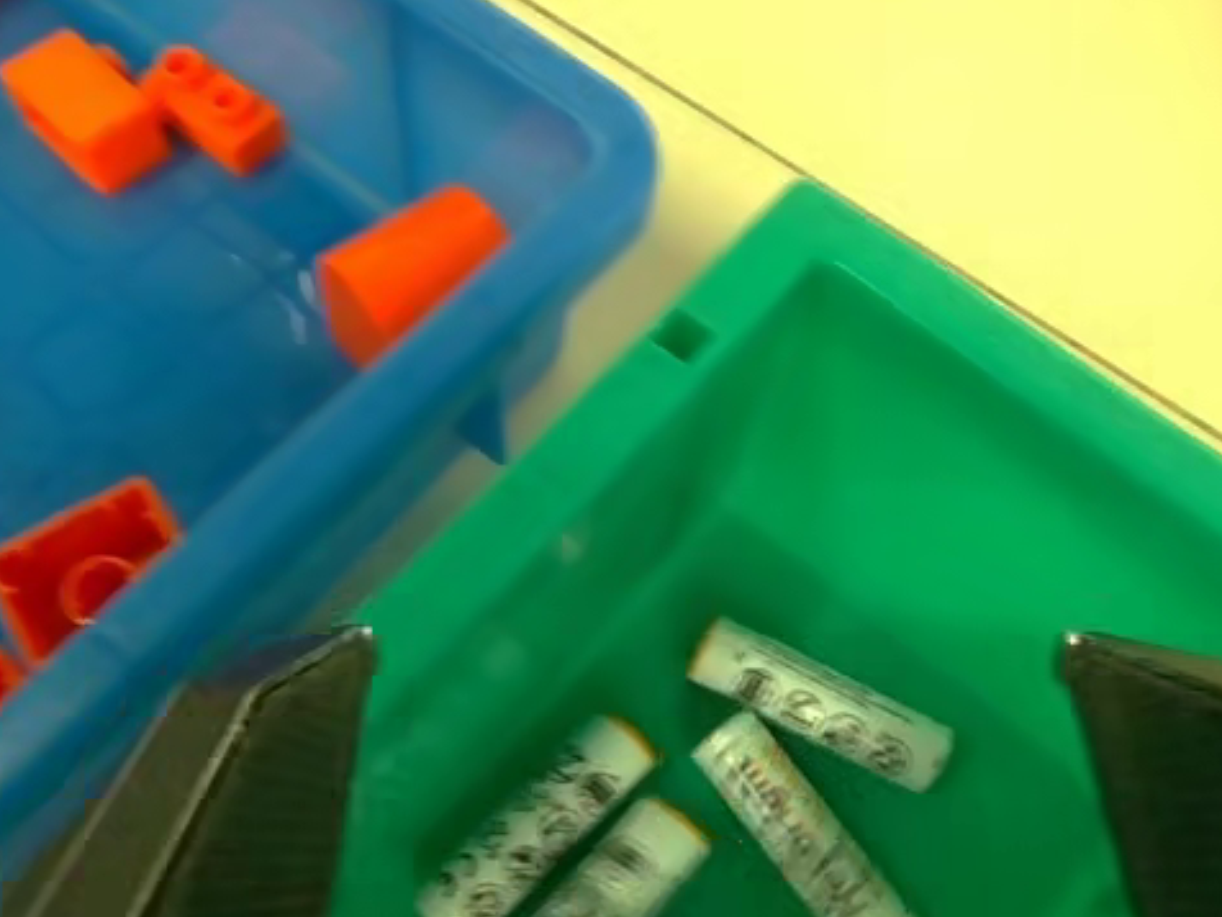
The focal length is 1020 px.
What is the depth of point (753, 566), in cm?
21.6
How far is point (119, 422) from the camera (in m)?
0.225
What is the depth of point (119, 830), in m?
0.064
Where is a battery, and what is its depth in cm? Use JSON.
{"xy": [740, 663], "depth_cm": 20.1}
